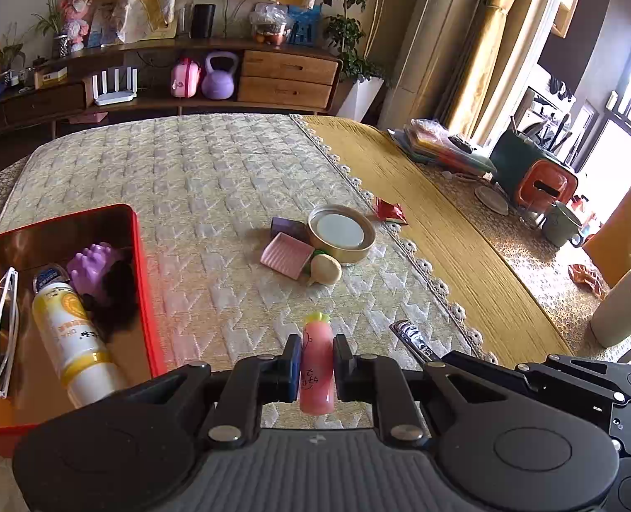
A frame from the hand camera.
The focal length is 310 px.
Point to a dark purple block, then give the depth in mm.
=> (287, 228), 328 millimeters
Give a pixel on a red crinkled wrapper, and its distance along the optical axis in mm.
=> (389, 212), 392 millimeters
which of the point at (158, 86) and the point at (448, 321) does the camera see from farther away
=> Farther: the point at (158, 86)
